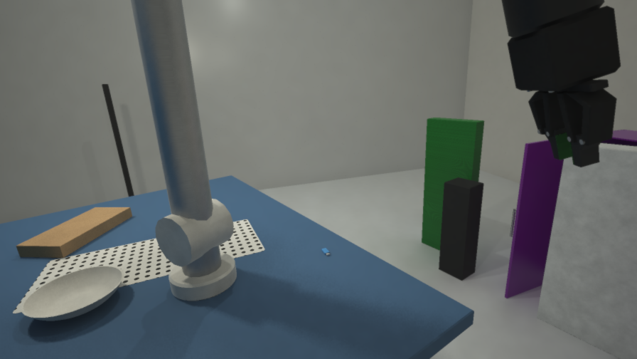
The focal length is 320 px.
Q1. Verify: the bowl at pixel 72,293 has smaller depth from the camera than the box at pixel 74,233. Write 1 for yes and 0 for no.
A1. 1

Q2. Is it the spot at pixel 598,251 or the spot at pixel 532,277 that's farther from the camera?
A2. The spot at pixel 532,277.

Q3. What distance is the spot at pixel 600,203 from the camera at? Answer in m.
A3. 1.26 m.

Q4. What depth would a depth sensor at the camera report for the spot at pixel 464,241? Answer in m.
A4. 1.80 m.

Q5. i need the depth for the spot at pixel 118,277
Answer in m.
A5. 0.63 m.

